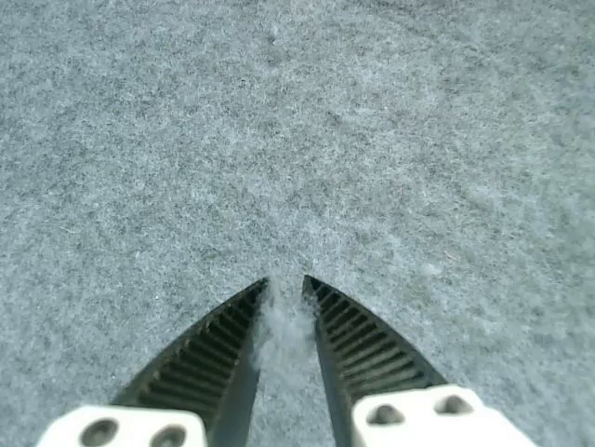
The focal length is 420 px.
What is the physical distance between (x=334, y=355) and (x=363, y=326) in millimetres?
13

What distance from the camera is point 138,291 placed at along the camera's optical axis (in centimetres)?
16.7

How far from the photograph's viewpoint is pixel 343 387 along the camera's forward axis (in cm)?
8.6

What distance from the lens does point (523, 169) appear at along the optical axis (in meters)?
0.159

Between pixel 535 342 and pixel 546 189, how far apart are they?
5.5 cm

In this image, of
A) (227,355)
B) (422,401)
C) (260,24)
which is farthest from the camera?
(260,24)

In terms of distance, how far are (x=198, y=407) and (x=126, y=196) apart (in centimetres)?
12.3

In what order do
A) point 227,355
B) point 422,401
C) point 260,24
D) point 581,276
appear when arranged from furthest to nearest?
point 260,24 > point 581,276 > point 227,355 > point 422,401

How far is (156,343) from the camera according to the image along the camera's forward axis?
160mm

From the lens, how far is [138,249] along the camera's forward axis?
17.2 centimetres

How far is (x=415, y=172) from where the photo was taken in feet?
0.540

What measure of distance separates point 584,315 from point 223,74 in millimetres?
171

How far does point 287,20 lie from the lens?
0.641ft

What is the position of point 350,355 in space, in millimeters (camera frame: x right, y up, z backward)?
(12, -30, -97)

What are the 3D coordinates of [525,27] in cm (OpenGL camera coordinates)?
(9.6, 8.2, -17.6)

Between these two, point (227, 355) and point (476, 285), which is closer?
point (227, 355)

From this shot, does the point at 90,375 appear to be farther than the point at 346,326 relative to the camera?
Yes

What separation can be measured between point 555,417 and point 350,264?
0.269ft

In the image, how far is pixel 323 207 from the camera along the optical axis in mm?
166

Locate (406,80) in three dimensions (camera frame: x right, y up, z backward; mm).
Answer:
(46, 60, -177)

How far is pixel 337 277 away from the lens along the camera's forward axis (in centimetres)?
15.7

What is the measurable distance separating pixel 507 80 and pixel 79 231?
18.7cm

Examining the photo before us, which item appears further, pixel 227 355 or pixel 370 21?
pixel 370 21
